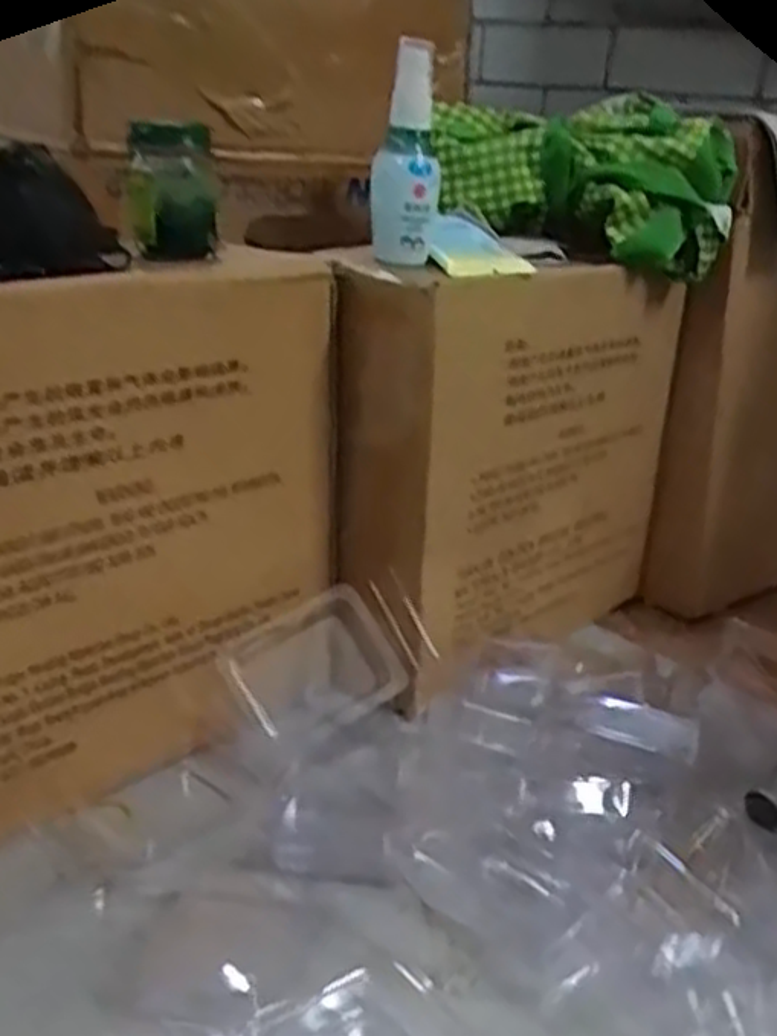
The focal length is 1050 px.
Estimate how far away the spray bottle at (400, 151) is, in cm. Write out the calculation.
Edges: (406, 36), (404, 267)
True size ≈ 13.0 cm
Size in pixels = √((406 - 404)² + (267 - 36)²) = 231 px
Depth = focal length × true size / size in pixels = 1050 × 13.0 / 231 = 59.1 cm
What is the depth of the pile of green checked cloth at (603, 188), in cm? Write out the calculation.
Edges: (432, 131), (732, 210)
True size ≈ 21.4 cm
Size in pixels = √((732 - 432)² + (210 - 131)²) = 310 px
Depth = focal length × true size / size in pixels = 1050 × 21.4 / 310 = 72.5 cm
